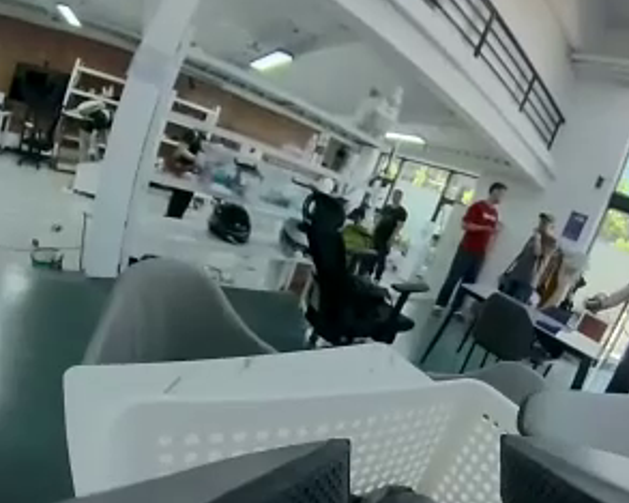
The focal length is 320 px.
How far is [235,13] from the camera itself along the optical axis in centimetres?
359.7

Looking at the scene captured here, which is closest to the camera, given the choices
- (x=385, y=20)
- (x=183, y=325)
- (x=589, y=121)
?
(x=183, y=325)

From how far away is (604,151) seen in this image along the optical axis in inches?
143.31

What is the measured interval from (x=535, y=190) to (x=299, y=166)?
412.0cm

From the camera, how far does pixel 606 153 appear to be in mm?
3617

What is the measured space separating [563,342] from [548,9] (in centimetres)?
498.0

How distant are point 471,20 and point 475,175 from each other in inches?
125.51

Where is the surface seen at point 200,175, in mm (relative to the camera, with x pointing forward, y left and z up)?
(2514, 858, 563)

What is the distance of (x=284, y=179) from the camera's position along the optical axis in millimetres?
2699

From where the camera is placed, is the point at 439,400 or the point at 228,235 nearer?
the point at 439,400

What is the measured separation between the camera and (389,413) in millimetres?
273

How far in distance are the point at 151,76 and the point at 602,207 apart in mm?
5515

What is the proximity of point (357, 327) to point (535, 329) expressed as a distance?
3.935 feet

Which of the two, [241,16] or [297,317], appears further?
[241,16]

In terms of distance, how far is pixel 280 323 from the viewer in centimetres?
266.9

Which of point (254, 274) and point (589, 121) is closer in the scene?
point (254, 274)

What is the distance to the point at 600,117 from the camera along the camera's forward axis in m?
3.732

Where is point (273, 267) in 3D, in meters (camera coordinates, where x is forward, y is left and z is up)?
(3.248, 0.394, -0.153)

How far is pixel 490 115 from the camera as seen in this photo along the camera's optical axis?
332.0 cm

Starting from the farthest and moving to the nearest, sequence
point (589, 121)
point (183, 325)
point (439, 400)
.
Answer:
point (589, 121) > point (183, 325) > point (439, 400)

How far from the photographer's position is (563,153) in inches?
164.81

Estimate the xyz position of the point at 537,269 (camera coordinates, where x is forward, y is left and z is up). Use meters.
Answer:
(3.169, -2.562, -0.186)

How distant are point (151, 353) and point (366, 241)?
1.890 metres
